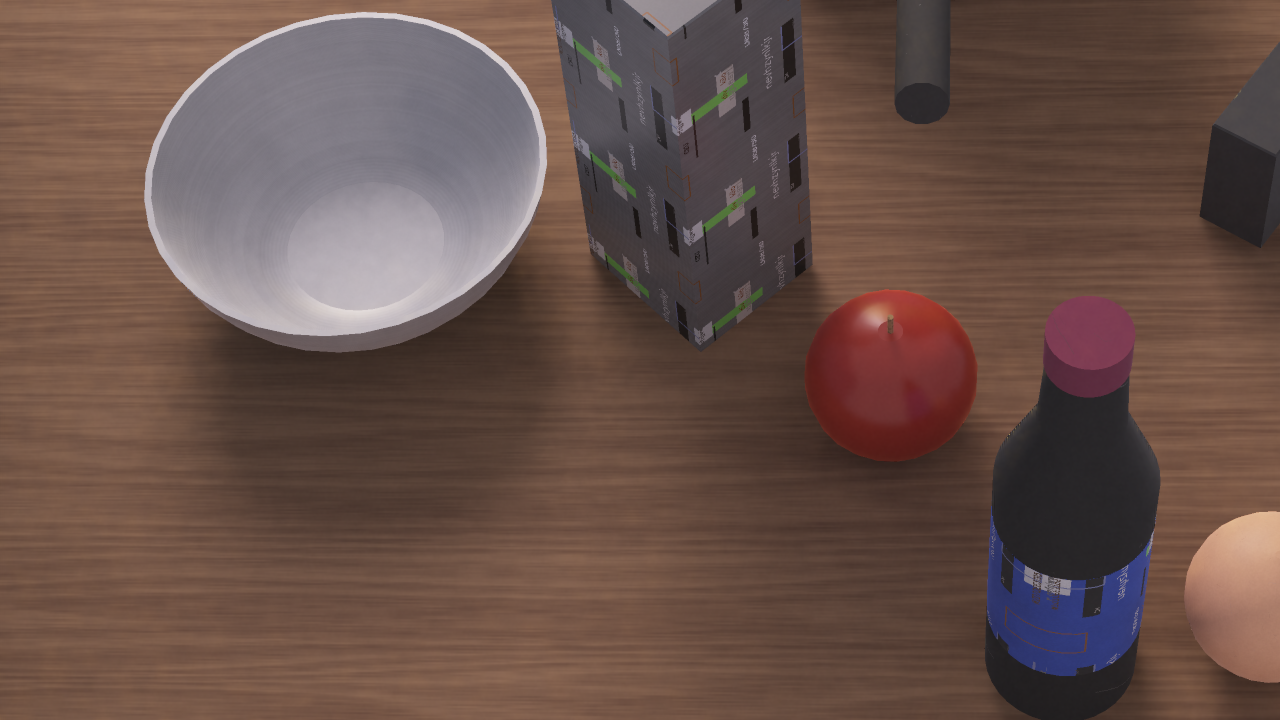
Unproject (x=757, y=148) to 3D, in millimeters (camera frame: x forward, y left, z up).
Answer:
(1178, -48, 86)

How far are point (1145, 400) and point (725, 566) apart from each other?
0.634 ft

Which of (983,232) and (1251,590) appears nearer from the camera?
(1251,590)

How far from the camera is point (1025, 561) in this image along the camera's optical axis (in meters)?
1.053

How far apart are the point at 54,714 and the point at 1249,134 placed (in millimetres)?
550

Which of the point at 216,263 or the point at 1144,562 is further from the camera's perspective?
the point at 216,263

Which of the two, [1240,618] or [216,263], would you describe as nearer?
[1240,618]

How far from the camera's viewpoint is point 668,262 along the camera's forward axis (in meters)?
1.220

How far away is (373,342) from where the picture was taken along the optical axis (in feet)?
3.980

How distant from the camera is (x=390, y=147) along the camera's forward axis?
132.0cm

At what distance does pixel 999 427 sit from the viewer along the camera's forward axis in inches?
48.15

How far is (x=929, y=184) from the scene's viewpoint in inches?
51.04

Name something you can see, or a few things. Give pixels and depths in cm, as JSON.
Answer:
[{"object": "bowl", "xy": [347, 180], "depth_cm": 131.7}]

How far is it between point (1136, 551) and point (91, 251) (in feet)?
1.693

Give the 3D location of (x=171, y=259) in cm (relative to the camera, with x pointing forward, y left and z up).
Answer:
(122.9, 19.9, 4.3)

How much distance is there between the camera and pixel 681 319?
1.249 metres

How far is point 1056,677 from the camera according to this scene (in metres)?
1.114

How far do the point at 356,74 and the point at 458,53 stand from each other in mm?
53
